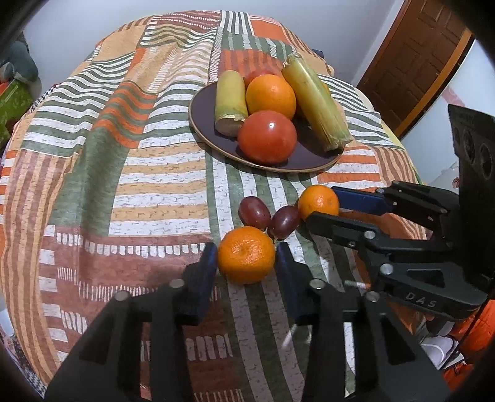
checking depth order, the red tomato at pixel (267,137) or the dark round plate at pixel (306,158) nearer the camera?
The red tomato.

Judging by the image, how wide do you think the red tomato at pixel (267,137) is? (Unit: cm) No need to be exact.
About 5 cm.

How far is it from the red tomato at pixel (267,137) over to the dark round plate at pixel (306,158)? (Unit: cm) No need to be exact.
About 6 cm.

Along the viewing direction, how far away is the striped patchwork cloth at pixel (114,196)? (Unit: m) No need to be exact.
About 0.13 m.

